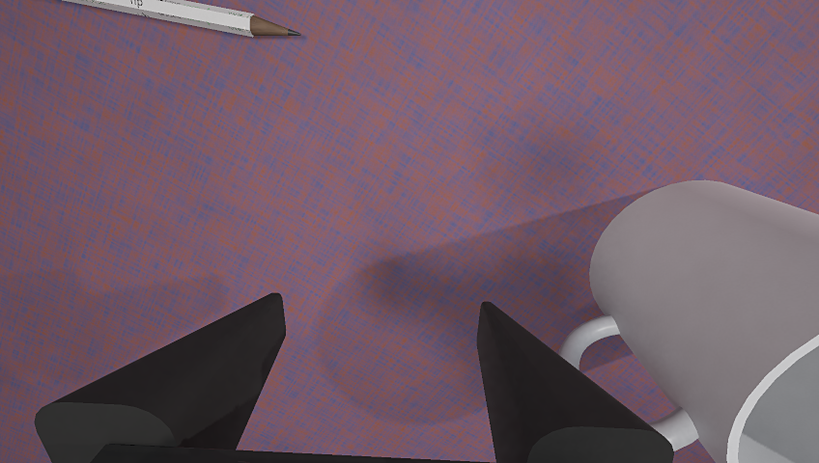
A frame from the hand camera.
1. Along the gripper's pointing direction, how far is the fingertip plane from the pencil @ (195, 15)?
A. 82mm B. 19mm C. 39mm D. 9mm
A
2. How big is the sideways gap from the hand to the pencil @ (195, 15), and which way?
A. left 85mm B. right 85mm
A
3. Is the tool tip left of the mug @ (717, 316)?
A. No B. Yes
B
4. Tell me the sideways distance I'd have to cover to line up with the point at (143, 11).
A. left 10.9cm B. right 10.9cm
A
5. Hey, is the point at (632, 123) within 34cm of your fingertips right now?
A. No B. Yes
B
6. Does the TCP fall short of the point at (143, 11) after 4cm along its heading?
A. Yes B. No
A
